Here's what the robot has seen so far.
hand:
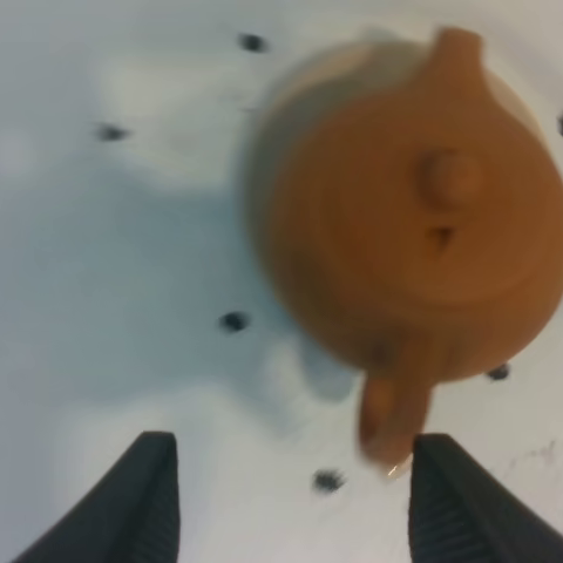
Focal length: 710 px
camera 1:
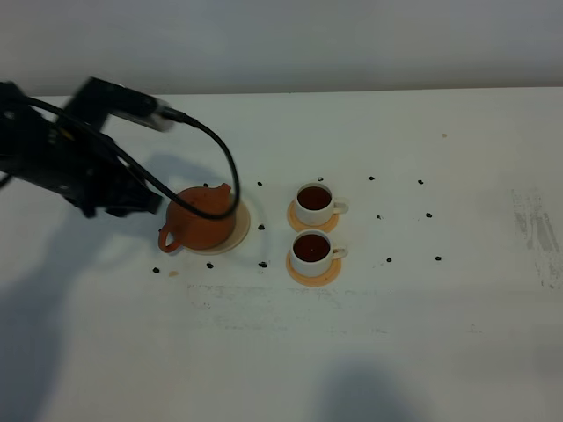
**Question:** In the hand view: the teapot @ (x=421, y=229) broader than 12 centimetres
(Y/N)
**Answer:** N.

